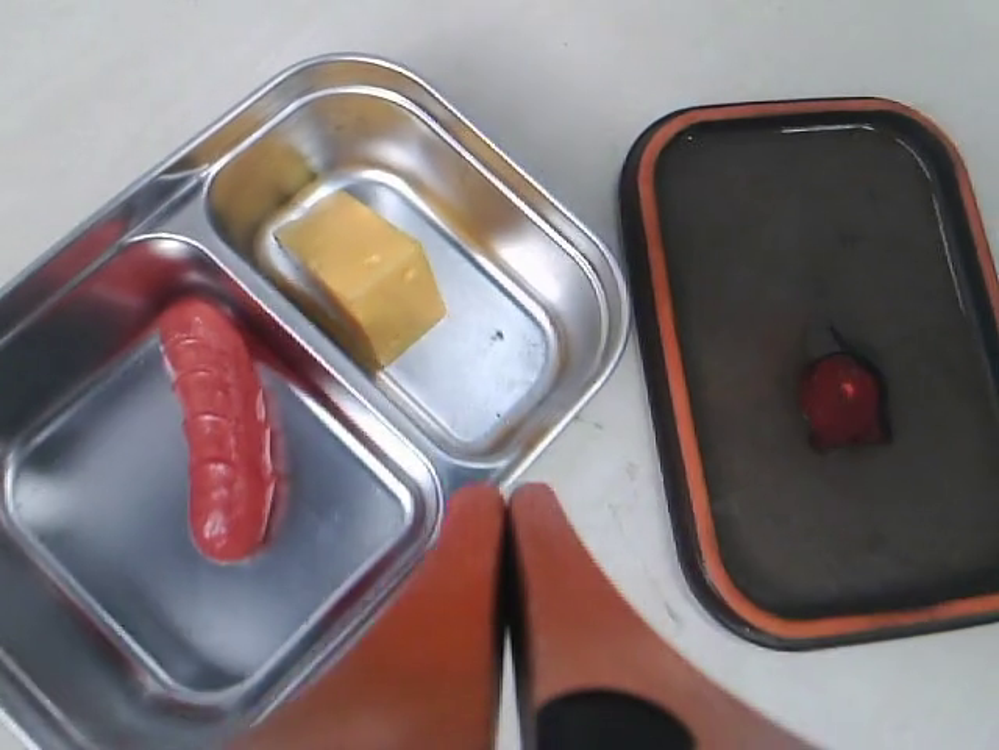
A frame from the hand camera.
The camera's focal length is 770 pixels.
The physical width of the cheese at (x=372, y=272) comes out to 0.036 m.
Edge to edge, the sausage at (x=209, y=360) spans 0.028 m.
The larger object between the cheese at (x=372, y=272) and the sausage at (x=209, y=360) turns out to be the sausage.
